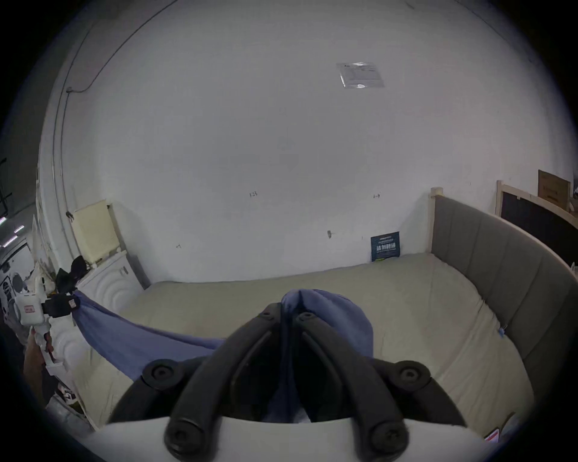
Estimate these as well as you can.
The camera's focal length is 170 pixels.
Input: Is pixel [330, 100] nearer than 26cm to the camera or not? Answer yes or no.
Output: no
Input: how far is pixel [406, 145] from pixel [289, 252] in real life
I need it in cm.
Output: roughly 84.8cm
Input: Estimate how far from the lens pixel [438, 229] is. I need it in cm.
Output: roughly 65.3cm
